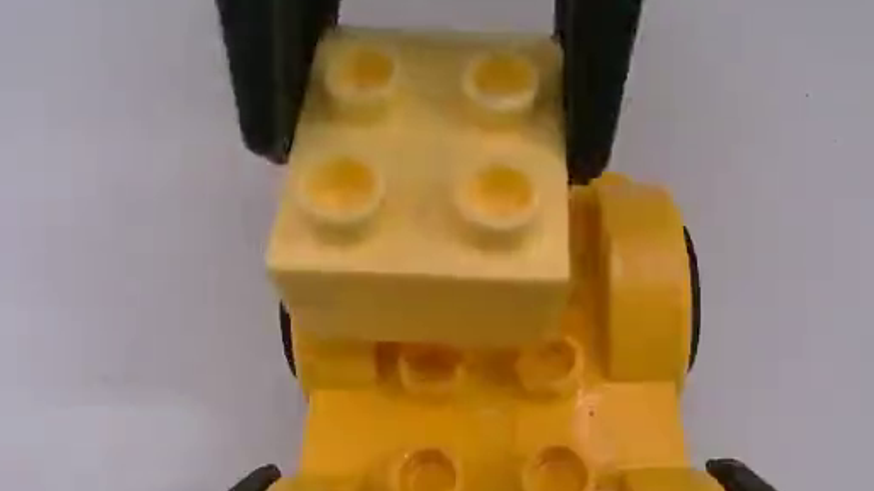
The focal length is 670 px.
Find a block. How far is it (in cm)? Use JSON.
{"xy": [420, 228], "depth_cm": 7.4}
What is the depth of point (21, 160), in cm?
14.4
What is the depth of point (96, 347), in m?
0.118
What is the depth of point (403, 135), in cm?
8.0
